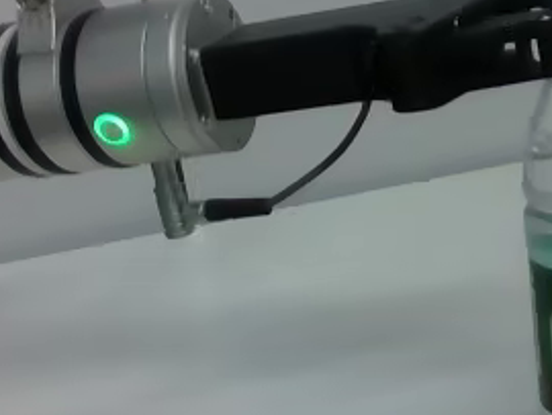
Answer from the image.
Q: what is distance of point (113, 86) to the camera
Answer in a sentence.
A: I'd say 43.8 centimetres.
Q: From the camera, how far is point (127, 242)? Tell me briefly.
A: Approximately 78.4 centimetres.
Q: what's the gap in depth from point (56, 119) to point (262, 371)
Answer in a sentence.
A: The gap is 14.3 centimetres.
Q: Find the distance between point (411, 58) and point (113, 86). Answer in a sentence.
A: My estimate is 10.7 centimetres.
Q: Distance of point (491, 70) from the lens? Answer in a sentence.
A: The camera is 39.6 centimetres from point (491, 70).
Q: Report the depth value at point (538, 348). Tell me briefly.
A: Estimated at 42.7 centimetres.
